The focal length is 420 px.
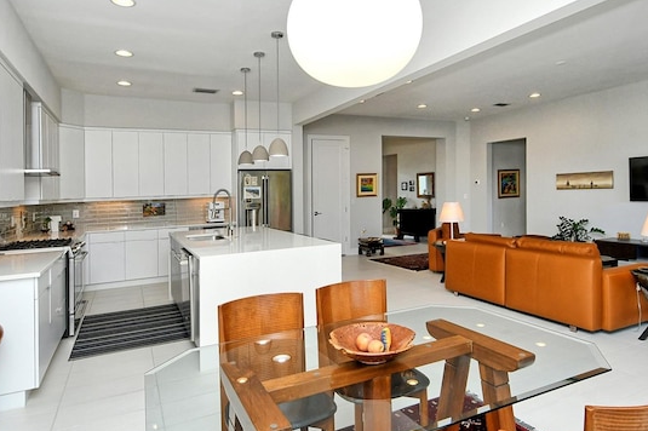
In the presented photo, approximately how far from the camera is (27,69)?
3615 millimetres

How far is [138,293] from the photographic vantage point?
562 cm

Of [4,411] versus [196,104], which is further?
[196,104]

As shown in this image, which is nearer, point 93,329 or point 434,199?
point 93,329

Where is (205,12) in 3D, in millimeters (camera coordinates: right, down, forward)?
(-989, -1690, 3413)

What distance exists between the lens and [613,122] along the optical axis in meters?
6.76

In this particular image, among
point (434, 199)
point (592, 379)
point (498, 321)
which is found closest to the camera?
point (498, 321)

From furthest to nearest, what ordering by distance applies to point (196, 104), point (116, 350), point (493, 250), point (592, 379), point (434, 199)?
point (434, 199)
point (196, 104)
point (493, 250)
point (116, 350)
point (592, 379)

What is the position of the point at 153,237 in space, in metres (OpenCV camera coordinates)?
(-2.48, 0.32, 6.08)

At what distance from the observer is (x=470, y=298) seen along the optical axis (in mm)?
5322

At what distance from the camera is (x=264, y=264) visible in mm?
3641

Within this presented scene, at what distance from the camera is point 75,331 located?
417 centimetres

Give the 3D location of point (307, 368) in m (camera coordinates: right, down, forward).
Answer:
(-0.07, 0.63, 1.77)

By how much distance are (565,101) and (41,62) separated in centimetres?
792

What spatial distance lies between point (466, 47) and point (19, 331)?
148 inches

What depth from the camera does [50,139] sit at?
4724 millimetres

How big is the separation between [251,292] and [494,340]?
2137 mm

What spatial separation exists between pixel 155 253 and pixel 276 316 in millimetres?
4422

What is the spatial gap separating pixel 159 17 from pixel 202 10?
0.43 metres

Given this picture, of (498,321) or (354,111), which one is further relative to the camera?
(354,111)

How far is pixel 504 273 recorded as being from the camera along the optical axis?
15.5ft

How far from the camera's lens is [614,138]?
678 cm

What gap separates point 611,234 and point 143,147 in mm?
7548
